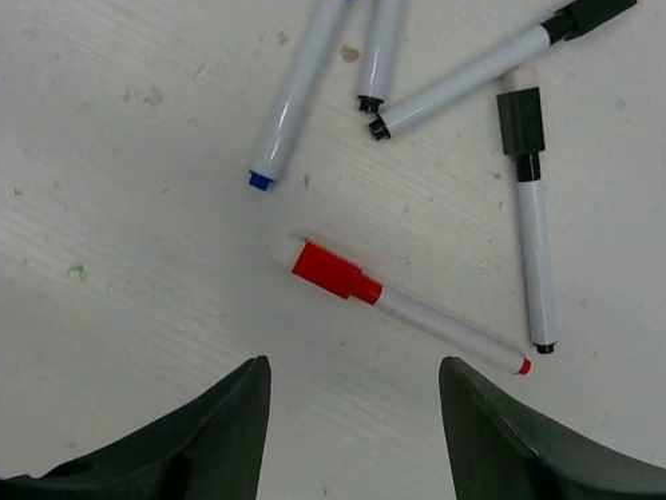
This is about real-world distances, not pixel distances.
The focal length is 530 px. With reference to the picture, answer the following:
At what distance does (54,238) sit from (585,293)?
0.207 m

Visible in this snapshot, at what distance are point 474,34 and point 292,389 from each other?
0.151 meters

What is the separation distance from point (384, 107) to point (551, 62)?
0.066 meters

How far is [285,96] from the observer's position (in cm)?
18.5

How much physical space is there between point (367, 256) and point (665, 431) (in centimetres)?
16.4

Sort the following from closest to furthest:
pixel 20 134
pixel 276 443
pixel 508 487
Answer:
1. pixel 508 487
2. pixel 20 134
3. pixel 276 443

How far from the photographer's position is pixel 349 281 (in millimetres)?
194

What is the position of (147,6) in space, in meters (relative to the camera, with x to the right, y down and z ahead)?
(-0.062, -0.081, 0.181)

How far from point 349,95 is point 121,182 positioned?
0.087 metres

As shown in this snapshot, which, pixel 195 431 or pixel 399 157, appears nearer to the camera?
pixel 195 431

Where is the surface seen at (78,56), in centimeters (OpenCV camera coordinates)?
(-8.5, -6.5, 18.2)

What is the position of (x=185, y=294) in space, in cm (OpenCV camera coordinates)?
(-5.5, 1.7, 19.9)

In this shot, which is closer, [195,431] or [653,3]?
[195,431]

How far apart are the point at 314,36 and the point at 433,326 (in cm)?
11.7

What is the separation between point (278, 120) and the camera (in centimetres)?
18.6

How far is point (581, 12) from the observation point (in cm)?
18.2

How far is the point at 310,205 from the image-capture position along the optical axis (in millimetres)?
197

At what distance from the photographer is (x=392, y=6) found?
182 mm

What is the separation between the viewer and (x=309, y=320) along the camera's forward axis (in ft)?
0.672

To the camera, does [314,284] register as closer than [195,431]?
No

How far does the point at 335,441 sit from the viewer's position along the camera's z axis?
0.215 m

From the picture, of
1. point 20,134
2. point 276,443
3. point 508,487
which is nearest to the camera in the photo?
point 508,487

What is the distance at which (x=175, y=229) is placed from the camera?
195 mm
